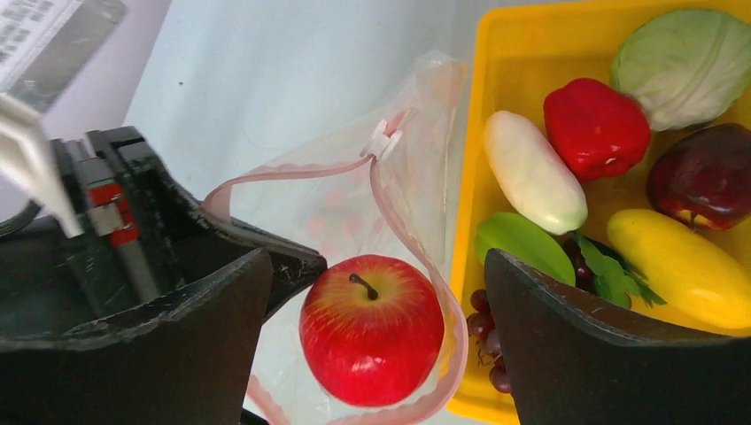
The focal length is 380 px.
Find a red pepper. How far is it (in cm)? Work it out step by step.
Pixel: (595, 119)
Edge pixels: (568, 84), (625, 170)
Size in the image = sqrt((625 - 568)^2 + (170 - 84)^2) = 103 px
True size ≈ 9.3 cm
Distance from the camera = focal length * true size / size in the image = 380 * 9.3 / 103 = 34.3 cm
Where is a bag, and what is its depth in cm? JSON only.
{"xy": [348, 195], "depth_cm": 44.4}
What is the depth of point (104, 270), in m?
0.12
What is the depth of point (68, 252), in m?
0.11
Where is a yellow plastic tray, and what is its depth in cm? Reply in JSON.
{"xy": [545, 44], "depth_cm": 38.6}
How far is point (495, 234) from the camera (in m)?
0.34
